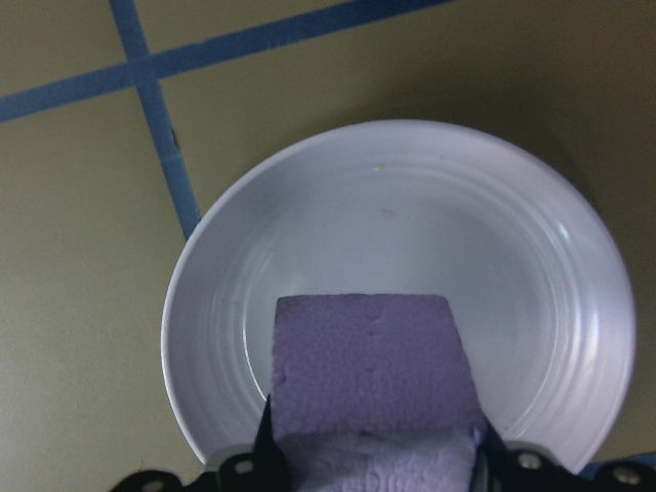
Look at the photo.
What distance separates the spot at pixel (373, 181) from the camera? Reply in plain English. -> Maybe 20.3cm.
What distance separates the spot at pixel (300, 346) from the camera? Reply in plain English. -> Maybe 13.3cm.
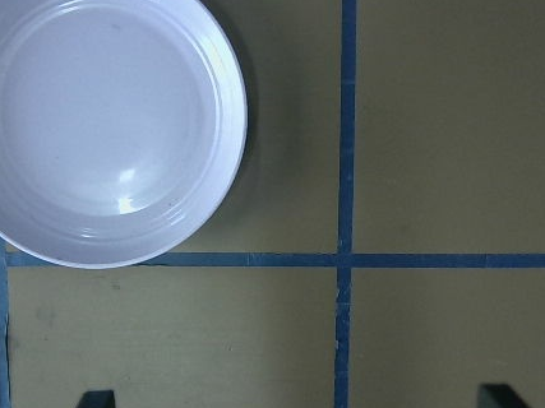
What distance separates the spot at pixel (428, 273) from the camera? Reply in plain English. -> Maybe 41.7cm.
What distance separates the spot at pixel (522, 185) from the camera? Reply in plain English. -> Maybe 41.1cm.
